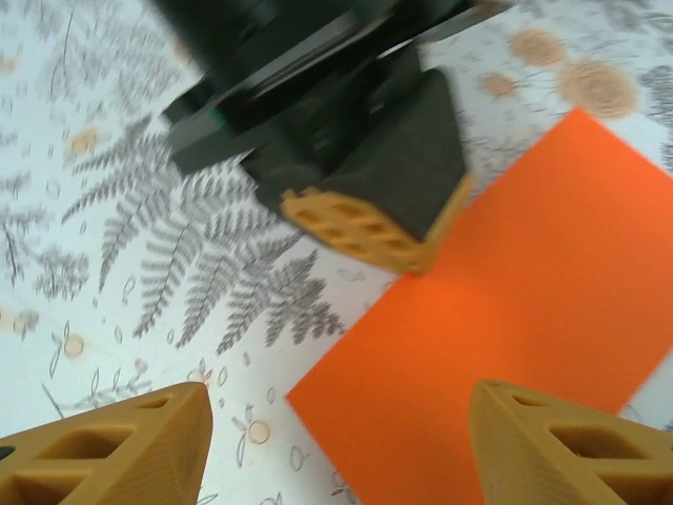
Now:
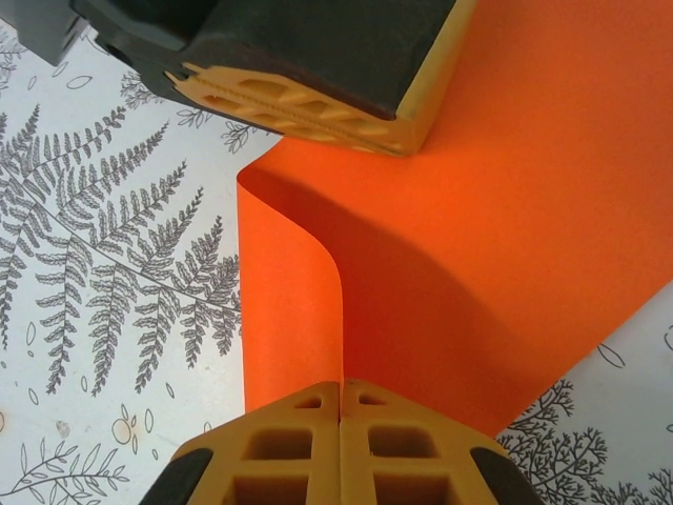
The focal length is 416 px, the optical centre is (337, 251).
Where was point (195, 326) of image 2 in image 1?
[278, 319]
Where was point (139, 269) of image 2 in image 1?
[243, 265]
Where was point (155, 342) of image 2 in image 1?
[242, 321]
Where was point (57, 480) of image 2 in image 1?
hidden
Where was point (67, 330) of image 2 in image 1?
[165, 292]
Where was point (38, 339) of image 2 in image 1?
[135, 292]
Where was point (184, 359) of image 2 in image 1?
[263, 340]
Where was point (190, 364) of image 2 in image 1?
[268, 345]
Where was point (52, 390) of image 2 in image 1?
[138, 335]
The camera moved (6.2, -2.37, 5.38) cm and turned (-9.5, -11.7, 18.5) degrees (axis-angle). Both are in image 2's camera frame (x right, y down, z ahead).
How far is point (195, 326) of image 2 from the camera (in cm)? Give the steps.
Match in image 1: (278, 319)
Lens distortion: small
With the camera's turn undone = (278, 319) rotated by (9.5, 11.7, -18.5) degrees = (376, 252)
Shift in x = 376 - 195 = 181 px
Pixels from centre = 376 - 337 = 39 px
Depth = (focal length · move right - pixels from centre · move ahead) / shift = (416 · 6.2 - 39 · 5.38) / 181 = (2579.2 - 209.82) / 181 = 2369.38 / 181 = 13.1 cm
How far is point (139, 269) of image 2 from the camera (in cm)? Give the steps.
Match in image 1: (243, 265)
Lens distortion: small
With the camera's turn undone = (243, 265) rotated by (9.5, 11.7, -18.5) degrees = (326, 212)
Shift in x = 326 - 139 = 187 px
Pixels from centre = 326 - 337 = -11 px
Depth = (focal length · move right - pixels from centre · move ahead) / shift = (416 · 6.2 - (-11) · 5.38) / 187 = (2579.2 - (-59.18)) / 187 = 2638.38 / 187 = 14.1 cm
